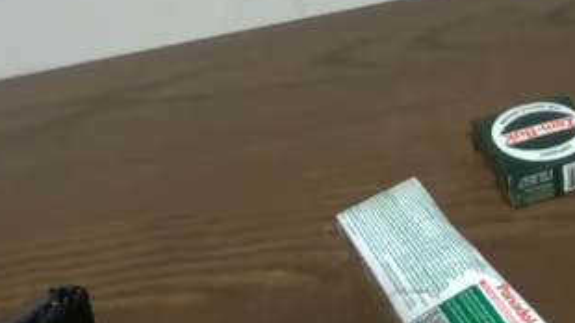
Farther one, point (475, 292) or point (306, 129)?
point (306, 129)
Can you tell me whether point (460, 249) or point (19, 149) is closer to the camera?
point (460, 249)
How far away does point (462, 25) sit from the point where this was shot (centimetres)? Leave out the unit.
51.3
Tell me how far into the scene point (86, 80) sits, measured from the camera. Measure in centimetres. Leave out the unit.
62.2
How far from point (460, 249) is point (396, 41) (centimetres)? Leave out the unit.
28.5
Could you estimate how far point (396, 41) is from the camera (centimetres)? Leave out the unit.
52.1
